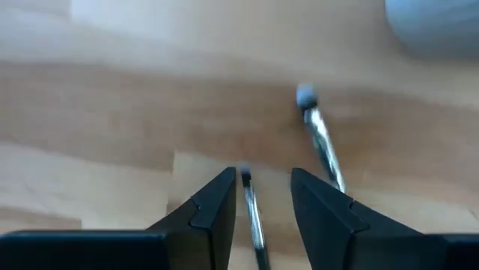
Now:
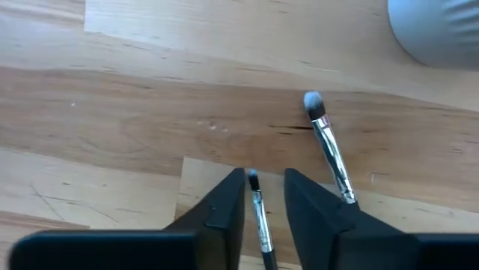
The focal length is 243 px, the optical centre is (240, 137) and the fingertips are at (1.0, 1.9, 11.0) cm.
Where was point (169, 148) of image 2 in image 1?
[159, 143]
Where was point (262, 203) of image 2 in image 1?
[254, 200]
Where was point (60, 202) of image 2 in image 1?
[53, 197]
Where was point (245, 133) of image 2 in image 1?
[238, 127]
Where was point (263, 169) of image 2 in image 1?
[255, 164]
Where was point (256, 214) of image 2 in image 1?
[248, 211]
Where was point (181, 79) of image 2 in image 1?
[171, 70]
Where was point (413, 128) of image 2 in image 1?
[409, 122]
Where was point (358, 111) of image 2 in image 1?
[352, 104]
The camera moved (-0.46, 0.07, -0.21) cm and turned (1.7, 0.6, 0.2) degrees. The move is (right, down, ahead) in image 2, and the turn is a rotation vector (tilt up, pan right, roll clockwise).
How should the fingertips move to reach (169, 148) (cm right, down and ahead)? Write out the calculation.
In image 1: (159, 143)
Lens distortion: small
Corrected for the turn = (159, 143) rotated by (-1.7, -0.6, -0.2) degrees = (156, 151)
Shift in x = 156 - 169 = -13 px
Pixels from centre = 156 - 240 = -84 px
Depth = (focal length * move right - pixels from centre * move ahead) / shift = (243 * (-0.46) - (-84) * (-0.21)) / (-13) = (-111.78 - 17.64) / (-13) = -129.42 / (-13) = 10.0 cm
Right of the camera = (x - centre x) * depth / focal length = (169 - 240) * 10.0 / 243 = -2.9 cm
Down from the camera = (y - centre y) * depth / focal length = (148 - 137) * 10.0 / 243 = 0.5 cm
Offset = (right, down, depth) - fingertips = (-2.9, 0.5, 10.0) - (1.0, 1.9, 11.0) = (-3.9, -1.4, -1.0) cm
Is that point where the fingertips would close? maybe
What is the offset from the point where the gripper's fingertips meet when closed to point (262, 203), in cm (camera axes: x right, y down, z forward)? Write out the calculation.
In image 1: (254, 200)
Lens distortion: small
Corrected for the turn = (254, 200) rotated by (-1.7, -0.6, -0.2) degrees = (252, 208)
Shift in x = 252 - 262 = -10 px
Pixels from centre = 252 - 240 = 12 px
Depth = (focal length * move right - pixels from centre * move ahead) / shift = (243 * (-0.46) - 12 * (-0.21)) / (-10) = (-111.78 - (-2.52)) / (-10) = -109.26 / (-10) = 10.9 cm
Right of the camera = (x - centre x) * depth / focal length = (262 - 240) * 10.9 / 243 = 1.0 cm
Down from the camera = (y - centre y) * depth / focal length = (203 - 137) * 10.9 / 243 = 3.0 cm
Offset = (right, down, depth) - fingertips = (1.0, 3.0, 10.9) - (1.0, 1.9, 11.0) = (0.0, 1.1, -0.1) cm
Is that point where the fingertips would close? yes
